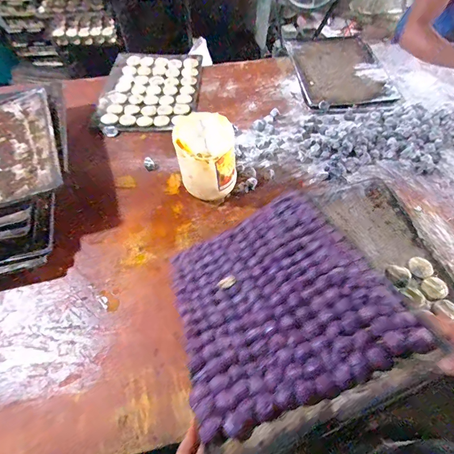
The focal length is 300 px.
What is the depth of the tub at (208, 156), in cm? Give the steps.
Endpoints: (204, 111), (204, 201)
Real span ≈ 23.2 cm
Span in pixels = 201 − 111 = 90 px
Distance from the camera = focal length × real span ÷ span in pixels = 300 × 23.2 ÷ 90 = 77.3 cm
